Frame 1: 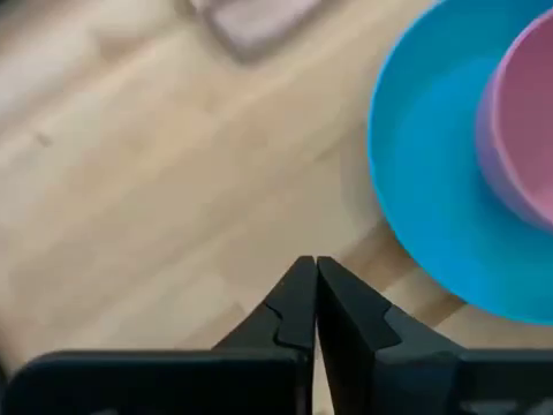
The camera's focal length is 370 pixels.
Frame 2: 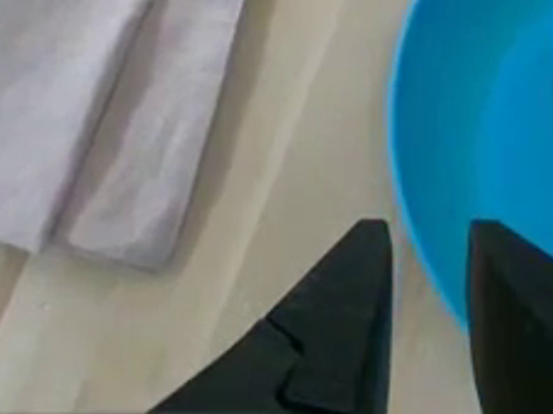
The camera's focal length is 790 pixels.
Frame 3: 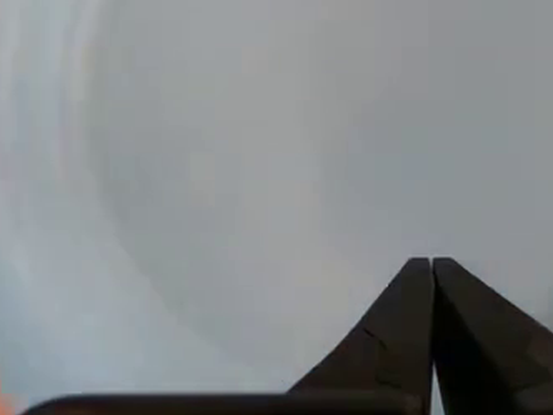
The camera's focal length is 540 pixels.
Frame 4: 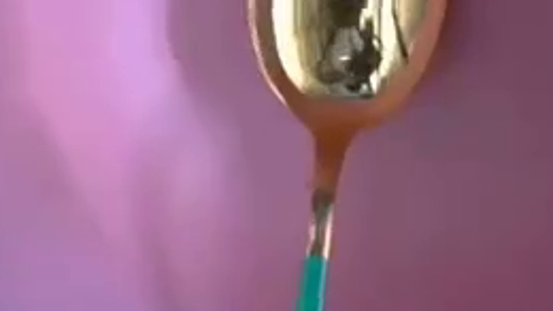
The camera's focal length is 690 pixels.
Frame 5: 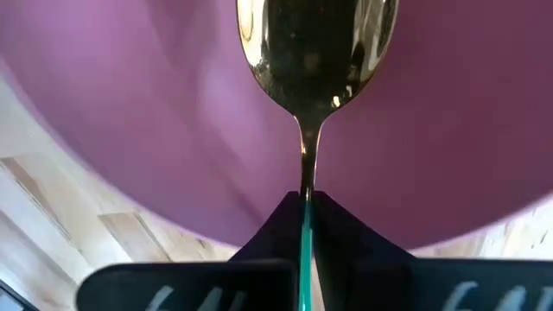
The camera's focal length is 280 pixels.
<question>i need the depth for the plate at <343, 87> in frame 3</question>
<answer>Its depth is about 17.0 centimeters.</answer>
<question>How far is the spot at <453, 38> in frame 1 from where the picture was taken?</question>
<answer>The camera is 28.2 centimeters from the spot at <453, 38> in frame 1.</answer>
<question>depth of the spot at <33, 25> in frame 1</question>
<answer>I'd estimate 31.3 centimeters.</answer>
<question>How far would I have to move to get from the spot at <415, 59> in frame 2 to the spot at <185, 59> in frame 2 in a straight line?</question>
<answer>Best guess: 10.3 centimeters.</answer>
